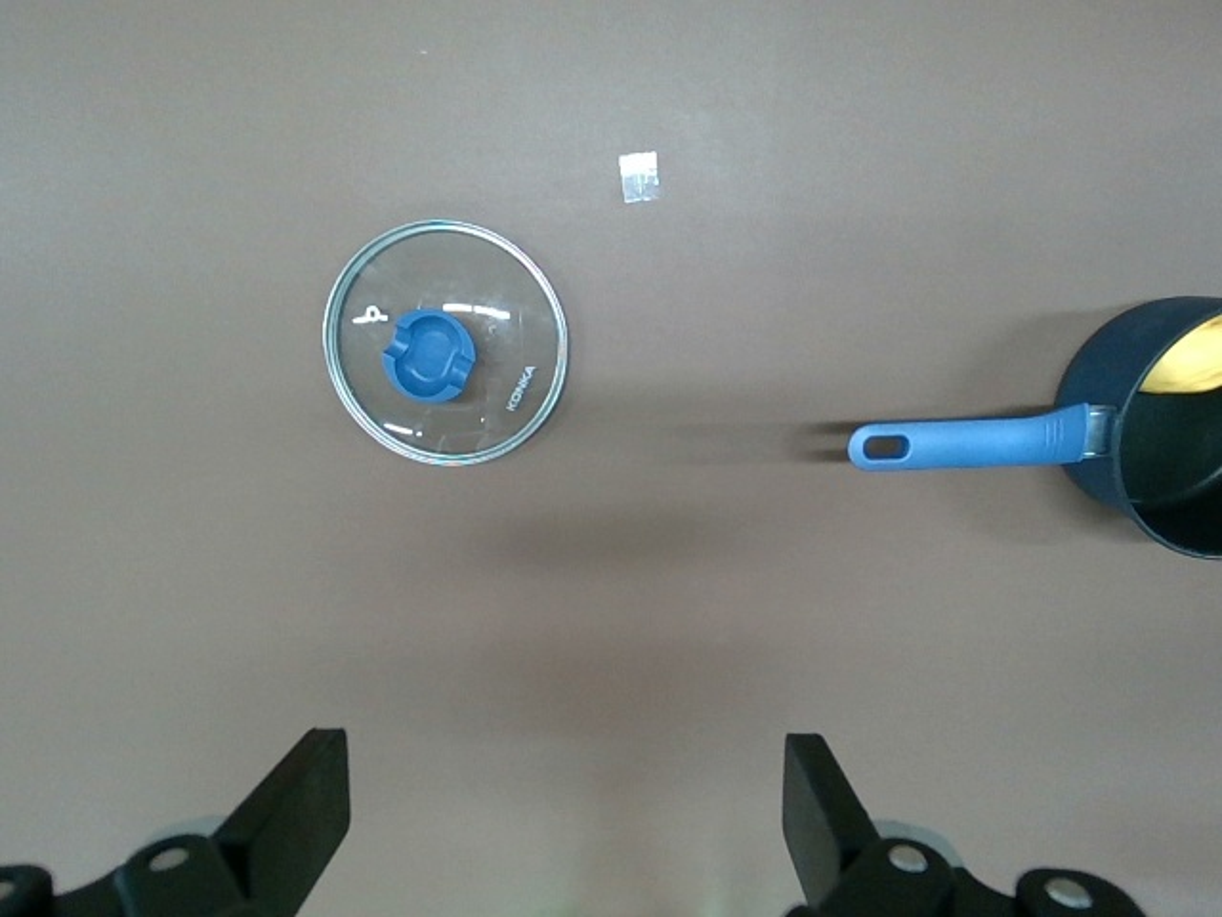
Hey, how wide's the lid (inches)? Approx. 6.7 inches
